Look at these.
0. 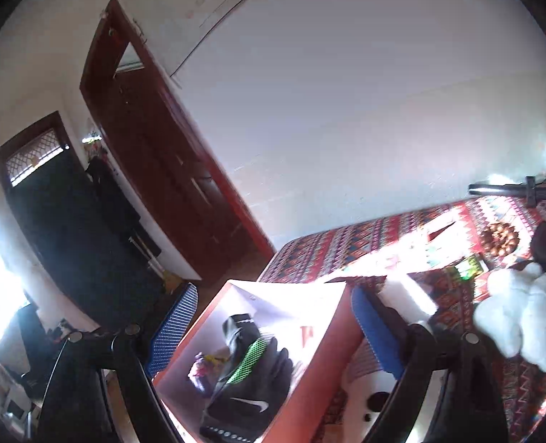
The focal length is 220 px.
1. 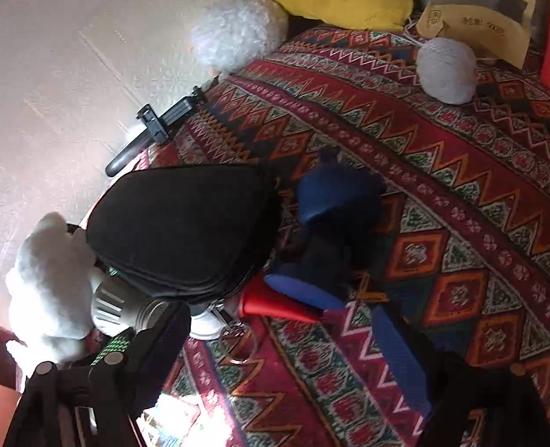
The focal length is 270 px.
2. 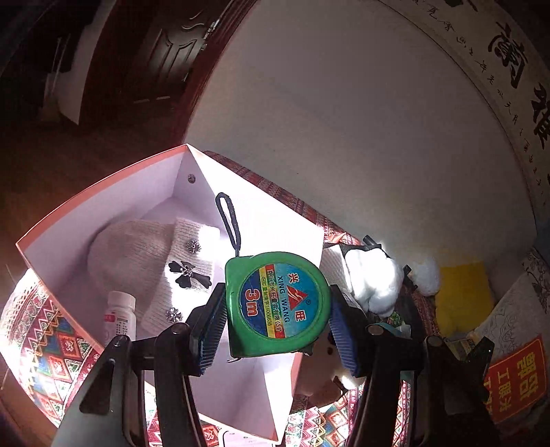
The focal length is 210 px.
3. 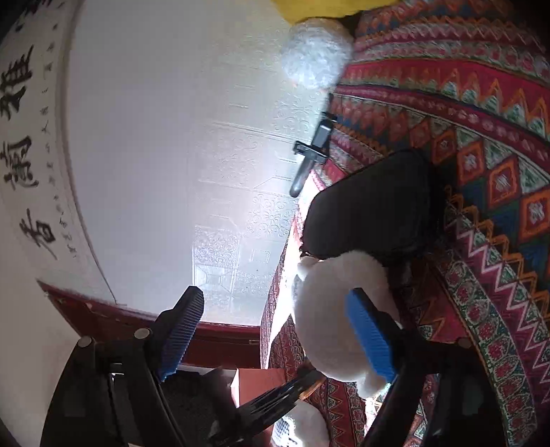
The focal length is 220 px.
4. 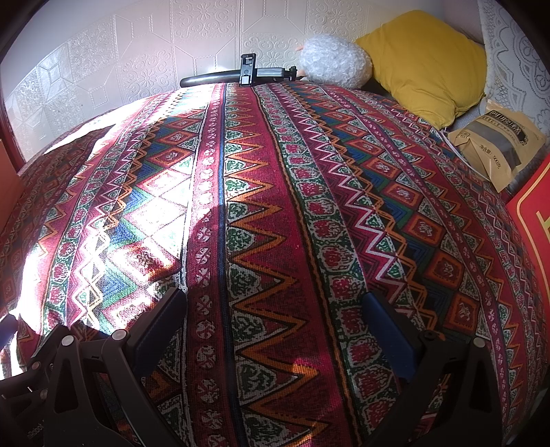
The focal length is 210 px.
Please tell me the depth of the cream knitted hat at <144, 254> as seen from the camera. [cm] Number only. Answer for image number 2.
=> 26.1
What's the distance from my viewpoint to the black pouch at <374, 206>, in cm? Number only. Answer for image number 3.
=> 20.1
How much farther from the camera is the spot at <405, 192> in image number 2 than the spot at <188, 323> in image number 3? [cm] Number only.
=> 62.4
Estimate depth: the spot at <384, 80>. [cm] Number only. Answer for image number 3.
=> 23.5
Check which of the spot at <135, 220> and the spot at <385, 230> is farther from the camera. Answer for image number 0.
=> spot at <135, 220>
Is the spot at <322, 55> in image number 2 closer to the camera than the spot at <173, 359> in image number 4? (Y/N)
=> N
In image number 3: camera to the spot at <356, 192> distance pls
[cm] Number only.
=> 23.3
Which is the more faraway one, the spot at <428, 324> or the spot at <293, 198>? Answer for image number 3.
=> spot at <293, 198>
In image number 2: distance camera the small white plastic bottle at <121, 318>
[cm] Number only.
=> 18.0
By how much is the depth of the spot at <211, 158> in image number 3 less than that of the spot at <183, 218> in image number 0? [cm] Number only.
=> 101.7
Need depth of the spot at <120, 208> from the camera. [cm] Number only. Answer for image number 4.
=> 14.0
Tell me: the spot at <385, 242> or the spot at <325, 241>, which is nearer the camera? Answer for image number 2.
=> spot at <325, 241>
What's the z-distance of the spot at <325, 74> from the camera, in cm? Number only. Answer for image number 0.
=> 48.7
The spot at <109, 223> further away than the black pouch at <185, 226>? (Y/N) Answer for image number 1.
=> Y
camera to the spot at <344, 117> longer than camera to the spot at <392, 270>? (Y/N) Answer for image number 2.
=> Y
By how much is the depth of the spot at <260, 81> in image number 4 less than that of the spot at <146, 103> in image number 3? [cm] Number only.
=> 8.7
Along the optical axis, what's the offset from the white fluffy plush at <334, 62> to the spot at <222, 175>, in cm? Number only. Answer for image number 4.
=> -19.7
